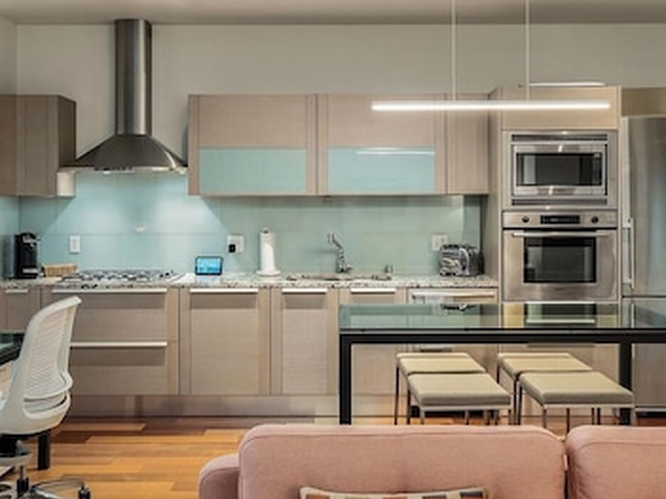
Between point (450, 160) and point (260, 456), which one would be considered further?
point (450, 160)

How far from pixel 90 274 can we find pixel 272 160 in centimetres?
143

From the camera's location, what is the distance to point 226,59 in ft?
20.4

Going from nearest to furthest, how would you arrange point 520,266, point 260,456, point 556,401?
point 260,456
point 556,401
point 520,266

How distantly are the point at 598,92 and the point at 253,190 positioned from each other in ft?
7.24

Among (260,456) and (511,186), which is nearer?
(260,456)

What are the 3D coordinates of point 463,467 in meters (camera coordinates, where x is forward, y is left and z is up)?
(2.13, -0.30, -0.51)

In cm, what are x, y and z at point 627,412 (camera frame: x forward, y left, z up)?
(396, -126, -70)

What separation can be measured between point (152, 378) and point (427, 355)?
204cm

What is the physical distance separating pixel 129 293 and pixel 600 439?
3910 mm

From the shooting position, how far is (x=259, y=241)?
6.25 meters

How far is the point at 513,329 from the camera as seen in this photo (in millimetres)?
3356

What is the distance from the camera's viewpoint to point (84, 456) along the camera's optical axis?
4798mm

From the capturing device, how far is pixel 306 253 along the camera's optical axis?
625 centimetres

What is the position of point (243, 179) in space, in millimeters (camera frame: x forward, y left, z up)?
(5915, 573, 448)

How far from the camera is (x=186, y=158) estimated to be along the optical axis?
245 inches

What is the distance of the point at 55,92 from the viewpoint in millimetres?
6215

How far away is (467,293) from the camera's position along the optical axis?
5.66 metres

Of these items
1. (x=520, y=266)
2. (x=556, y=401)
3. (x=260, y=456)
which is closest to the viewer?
(x=260, y=456)

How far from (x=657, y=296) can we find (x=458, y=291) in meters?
1.19

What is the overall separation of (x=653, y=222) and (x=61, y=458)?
3.67 meters

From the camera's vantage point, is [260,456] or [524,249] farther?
[524,249]

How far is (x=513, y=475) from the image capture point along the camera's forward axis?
2.14 m
